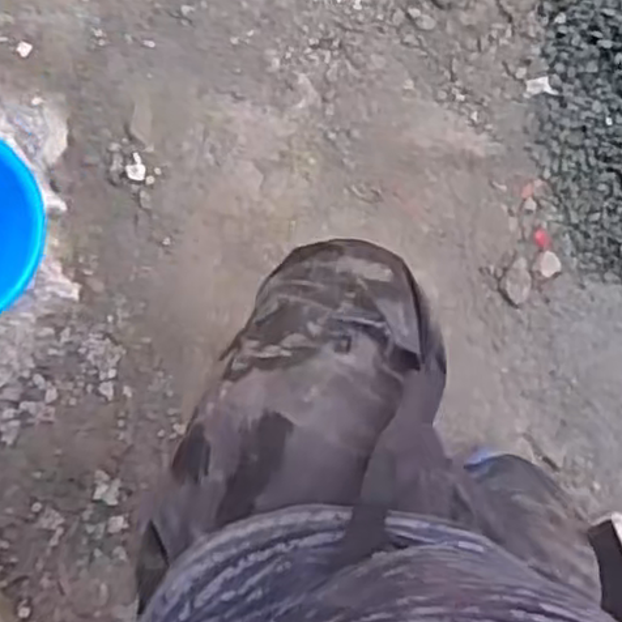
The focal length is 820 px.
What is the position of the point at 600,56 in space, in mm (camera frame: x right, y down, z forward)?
(507, -444, 1338)

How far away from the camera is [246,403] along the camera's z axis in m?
0.638

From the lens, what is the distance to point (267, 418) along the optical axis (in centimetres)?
62.9

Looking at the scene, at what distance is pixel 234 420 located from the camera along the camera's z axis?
633 mm

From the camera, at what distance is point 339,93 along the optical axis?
4.434ft

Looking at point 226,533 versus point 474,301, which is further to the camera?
point 474,301

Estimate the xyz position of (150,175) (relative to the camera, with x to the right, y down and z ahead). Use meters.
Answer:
(-0.241, -0.213, 1.301)

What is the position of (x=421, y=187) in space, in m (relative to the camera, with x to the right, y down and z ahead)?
(0.192, -0.216, 1.406)

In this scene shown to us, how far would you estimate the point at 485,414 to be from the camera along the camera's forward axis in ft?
4.658

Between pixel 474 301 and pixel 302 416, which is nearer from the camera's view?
pixel 302 416

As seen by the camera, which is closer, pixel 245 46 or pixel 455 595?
pixel 455 595

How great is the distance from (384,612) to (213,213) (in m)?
1.002

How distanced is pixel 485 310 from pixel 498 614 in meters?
1.090

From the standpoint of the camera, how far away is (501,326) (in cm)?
143.5

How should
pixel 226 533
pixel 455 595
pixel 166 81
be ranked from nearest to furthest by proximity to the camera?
1. pixel 455 595
2. pixel 226 533
3. pixel 166 81

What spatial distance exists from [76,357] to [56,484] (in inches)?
6.72

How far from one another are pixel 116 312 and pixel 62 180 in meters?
0.211

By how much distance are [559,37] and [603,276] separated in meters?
0.437

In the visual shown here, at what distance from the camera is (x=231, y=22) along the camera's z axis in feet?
4.236

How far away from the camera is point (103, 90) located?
1.279 m

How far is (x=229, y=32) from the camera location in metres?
1.292

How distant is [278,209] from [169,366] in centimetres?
29.0

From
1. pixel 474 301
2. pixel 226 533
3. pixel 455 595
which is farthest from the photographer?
pixel 474 301
